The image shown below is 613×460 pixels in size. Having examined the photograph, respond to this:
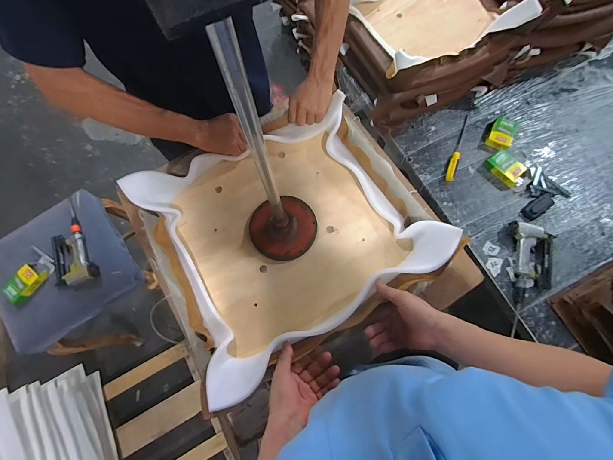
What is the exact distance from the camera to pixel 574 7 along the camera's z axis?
1108 millimetres

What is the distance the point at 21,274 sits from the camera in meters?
1.01

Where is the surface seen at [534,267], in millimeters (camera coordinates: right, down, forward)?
(709, 117, 931)

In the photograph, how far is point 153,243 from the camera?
0.64 m

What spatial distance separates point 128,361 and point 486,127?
200.2 cm

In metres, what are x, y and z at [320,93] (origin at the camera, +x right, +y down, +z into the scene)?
(0.031, -0.298, 0.653)

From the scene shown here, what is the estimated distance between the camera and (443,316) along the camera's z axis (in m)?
0.49

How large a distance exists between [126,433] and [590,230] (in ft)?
6.89

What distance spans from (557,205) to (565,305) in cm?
33.0

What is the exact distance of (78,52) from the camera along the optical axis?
516mm

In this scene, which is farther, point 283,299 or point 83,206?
point 83,206

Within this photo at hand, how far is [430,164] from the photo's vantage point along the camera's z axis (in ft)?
3.51

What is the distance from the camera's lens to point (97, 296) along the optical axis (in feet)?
3.40

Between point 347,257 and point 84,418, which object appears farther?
point 84,418

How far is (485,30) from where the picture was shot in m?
0.94

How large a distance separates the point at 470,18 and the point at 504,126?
377 mm

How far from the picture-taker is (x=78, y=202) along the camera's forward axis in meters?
1.12

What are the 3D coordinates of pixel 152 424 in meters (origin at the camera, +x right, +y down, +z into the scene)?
(-0.766, 0.971, 1.489)

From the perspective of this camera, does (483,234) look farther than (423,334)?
Yes

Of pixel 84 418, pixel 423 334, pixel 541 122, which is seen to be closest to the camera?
pixel 423 334

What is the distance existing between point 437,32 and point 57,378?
205.8 centimetres

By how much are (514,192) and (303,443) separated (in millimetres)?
1064

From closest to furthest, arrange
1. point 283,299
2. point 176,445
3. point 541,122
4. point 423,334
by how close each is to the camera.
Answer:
point 423,334
point 283,299
point 541,122
point 176,445
